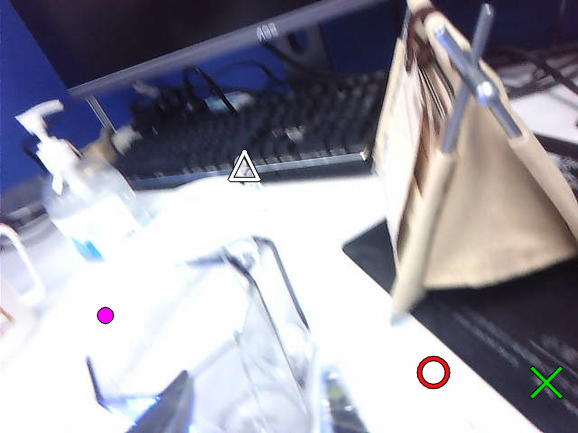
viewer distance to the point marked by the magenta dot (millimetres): 381
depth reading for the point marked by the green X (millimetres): 204
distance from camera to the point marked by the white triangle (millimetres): 456
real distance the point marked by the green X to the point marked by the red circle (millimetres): 55
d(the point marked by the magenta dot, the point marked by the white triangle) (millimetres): 204
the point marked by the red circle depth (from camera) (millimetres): 230
